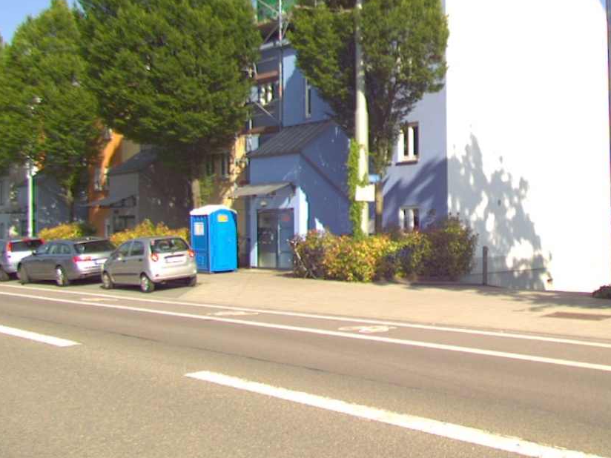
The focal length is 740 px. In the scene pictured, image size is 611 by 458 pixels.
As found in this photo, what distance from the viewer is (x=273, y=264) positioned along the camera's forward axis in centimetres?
2729

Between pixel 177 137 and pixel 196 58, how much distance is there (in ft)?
9.26

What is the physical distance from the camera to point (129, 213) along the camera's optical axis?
3439cm

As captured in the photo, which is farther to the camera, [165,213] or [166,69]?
[165,213]

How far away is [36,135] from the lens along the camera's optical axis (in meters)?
36.7

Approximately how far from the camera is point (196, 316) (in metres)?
15.4

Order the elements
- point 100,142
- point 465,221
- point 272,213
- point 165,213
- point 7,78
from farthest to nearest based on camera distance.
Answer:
point 100,142 → point 7,78 → point 165,213 → point 272,213 → point 465,221

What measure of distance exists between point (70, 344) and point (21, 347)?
56 cm

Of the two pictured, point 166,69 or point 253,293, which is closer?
point 253,293

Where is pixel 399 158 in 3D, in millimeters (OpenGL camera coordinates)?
(3176, 2313, -24751)

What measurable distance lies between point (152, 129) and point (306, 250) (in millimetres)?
8823

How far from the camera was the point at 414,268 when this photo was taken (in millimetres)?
21317

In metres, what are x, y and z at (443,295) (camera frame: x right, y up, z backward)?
(3.34, -1.58, -17.69)

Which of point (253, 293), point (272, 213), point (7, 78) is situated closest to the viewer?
point (253, 293)

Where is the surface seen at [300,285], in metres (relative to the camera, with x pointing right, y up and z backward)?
(-0.06, -1.56, -21.51)

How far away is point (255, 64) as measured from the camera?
2884cm

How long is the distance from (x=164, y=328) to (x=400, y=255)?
10271mm

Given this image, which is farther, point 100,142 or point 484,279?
point 100,142

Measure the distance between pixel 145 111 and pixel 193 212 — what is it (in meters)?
4.76

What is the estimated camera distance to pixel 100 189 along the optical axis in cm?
4315

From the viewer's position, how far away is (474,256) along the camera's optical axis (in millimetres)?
23631

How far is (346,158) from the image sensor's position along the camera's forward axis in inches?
1027

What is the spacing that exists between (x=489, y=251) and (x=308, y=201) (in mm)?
6261
